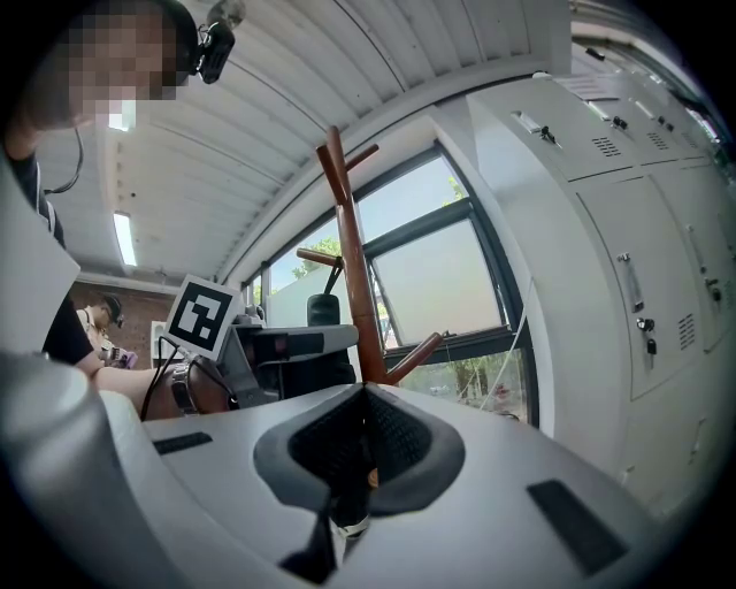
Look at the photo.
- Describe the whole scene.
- A fisheye view from a gripper shows a brown wooden stand with pegs in front of a window. Pale lockers with keys in their locks line the right side, and a person with a blurred face is at the left beside a black-and-white square marker. Another person is visible in the background under a white ribbed ceiling.
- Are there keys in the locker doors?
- Yes, keys are hanging from the locker locks.
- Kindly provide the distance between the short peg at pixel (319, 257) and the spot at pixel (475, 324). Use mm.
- approximately 1143 millimeters
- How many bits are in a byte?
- Eight bits
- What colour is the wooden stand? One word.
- Brown
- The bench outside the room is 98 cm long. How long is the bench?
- 98 cm
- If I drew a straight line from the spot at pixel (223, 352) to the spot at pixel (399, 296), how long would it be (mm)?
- approximately 1251 millimeters
